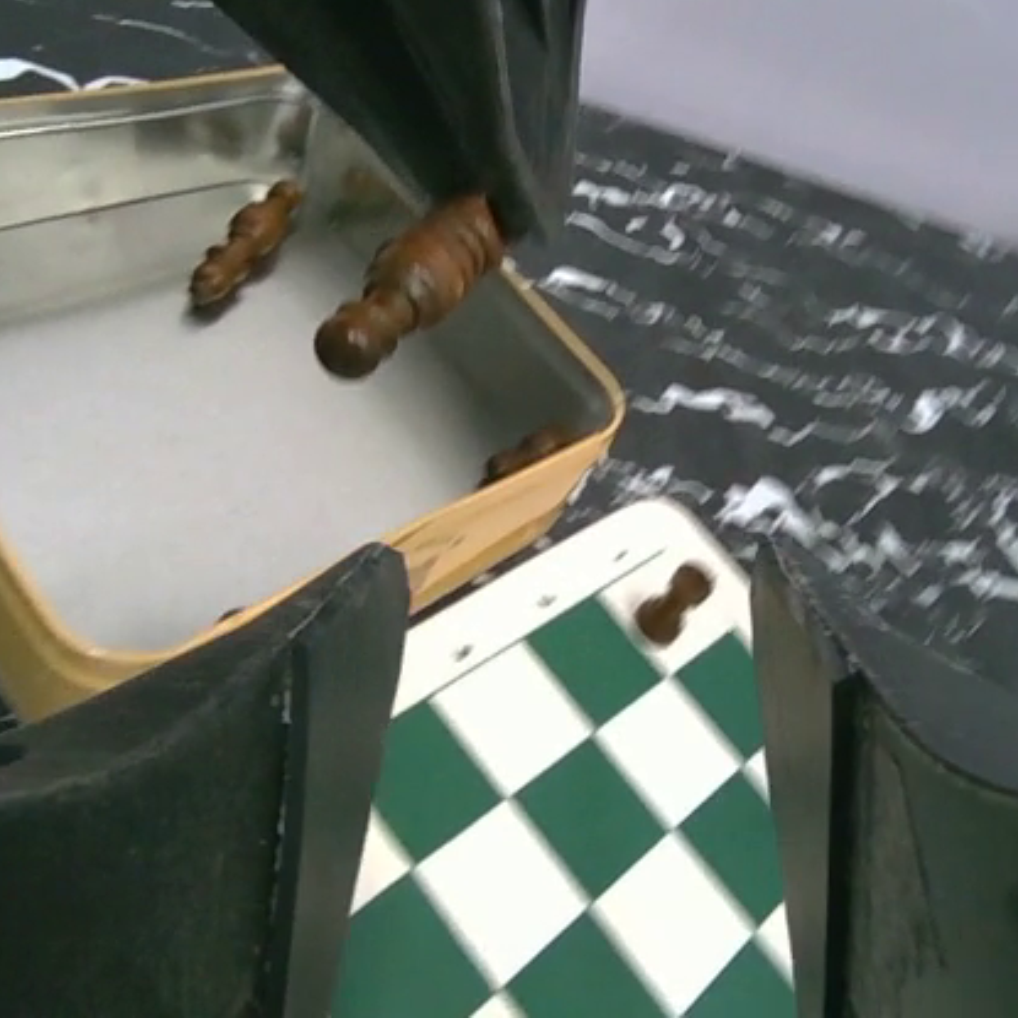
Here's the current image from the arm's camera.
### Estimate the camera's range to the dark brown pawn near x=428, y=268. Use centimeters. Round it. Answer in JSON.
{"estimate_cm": 18}

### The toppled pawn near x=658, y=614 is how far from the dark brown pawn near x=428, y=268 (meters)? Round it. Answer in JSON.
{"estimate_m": 0.20}

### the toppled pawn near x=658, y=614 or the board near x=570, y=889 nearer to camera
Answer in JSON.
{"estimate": "board"}

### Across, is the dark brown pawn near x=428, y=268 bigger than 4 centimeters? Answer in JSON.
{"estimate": false}

